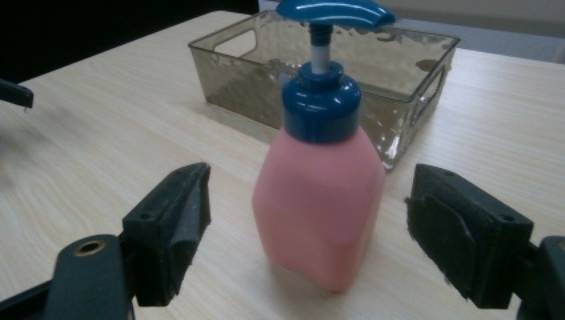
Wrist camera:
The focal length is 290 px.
Input: Which is the closer of the two, the surface at (504, 296) or the surface at (36, 112)?
Output: the surface at (504, 296)
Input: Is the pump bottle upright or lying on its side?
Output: Upright
Input: From where this photo was taken, how far away is the pink pump bottle near (319, 200)? Round it.
Output: 14 cm
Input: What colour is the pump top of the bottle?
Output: The pump top is blue.
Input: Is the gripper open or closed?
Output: It is open
